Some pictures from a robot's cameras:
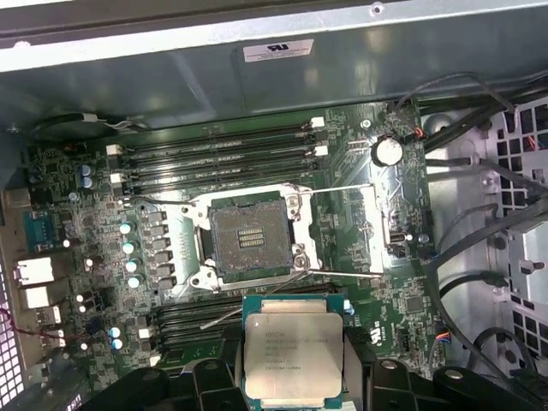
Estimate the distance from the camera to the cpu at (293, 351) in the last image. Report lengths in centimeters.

14.3 centimeters or so.

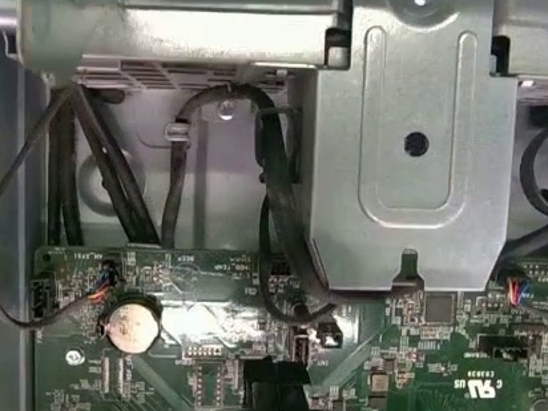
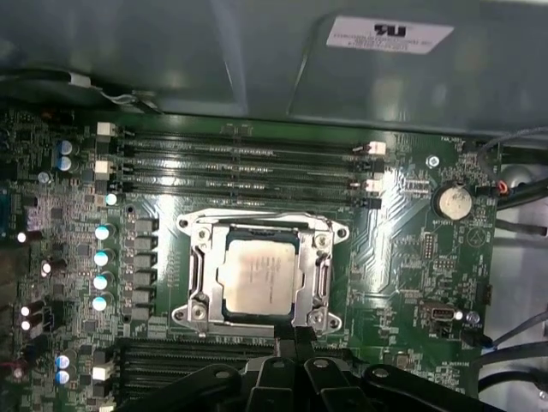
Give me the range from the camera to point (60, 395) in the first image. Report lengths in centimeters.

Depth: 23.8 centimeters.

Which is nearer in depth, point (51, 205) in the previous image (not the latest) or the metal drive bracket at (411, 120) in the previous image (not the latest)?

the metal drive bracket at (411, 120) in the previous image (not the latest)

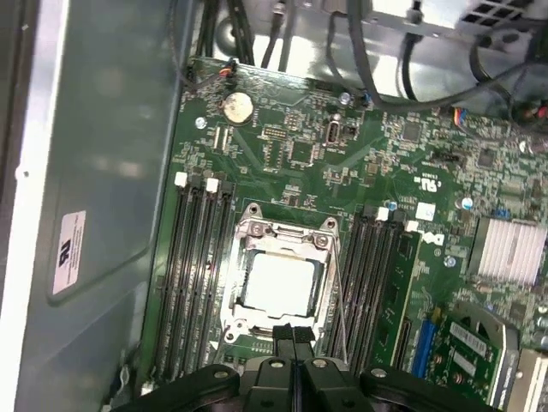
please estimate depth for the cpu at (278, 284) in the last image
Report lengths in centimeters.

It's about 24.1 centimeters away.

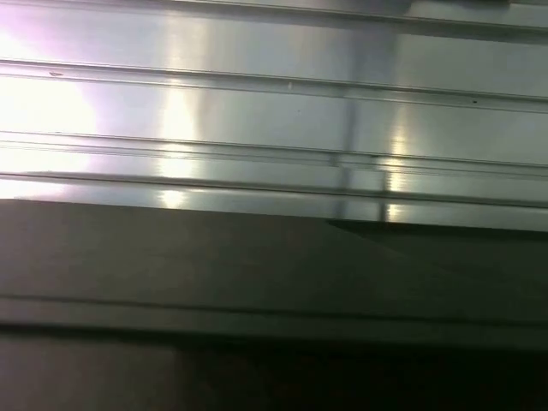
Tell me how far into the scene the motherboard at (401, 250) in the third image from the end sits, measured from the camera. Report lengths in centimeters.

Roughly 21.1 centimeters.

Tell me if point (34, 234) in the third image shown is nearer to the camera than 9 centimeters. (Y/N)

N

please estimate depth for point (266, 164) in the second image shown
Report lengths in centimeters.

The camera is 14.2 centimeters from point (266, 164) in the second image shown.

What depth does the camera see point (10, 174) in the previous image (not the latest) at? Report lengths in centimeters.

It's 8.9 centimeters away.

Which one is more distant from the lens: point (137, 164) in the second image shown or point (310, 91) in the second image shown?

Point (137, 164) in the second image shown is more distant.

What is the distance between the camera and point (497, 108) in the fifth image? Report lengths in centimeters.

20.4 centimeters, roughly.

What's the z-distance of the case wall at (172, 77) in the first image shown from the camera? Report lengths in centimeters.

16.3 centimeters, roughly.

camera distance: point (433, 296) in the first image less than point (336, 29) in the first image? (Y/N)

N

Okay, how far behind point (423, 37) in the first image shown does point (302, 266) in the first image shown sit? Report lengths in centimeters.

Roughly 11.6 centimeters farther from the camera.

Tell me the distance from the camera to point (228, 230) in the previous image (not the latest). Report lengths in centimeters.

I'd say 24.4 centimeters.

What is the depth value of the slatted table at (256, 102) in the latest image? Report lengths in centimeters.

Roughly 19.8 centimeters.

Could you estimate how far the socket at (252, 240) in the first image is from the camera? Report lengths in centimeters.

Roughly 26.1 centimeters.

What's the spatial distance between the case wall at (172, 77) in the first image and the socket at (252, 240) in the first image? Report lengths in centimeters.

Roughly 13.6 centimeters.

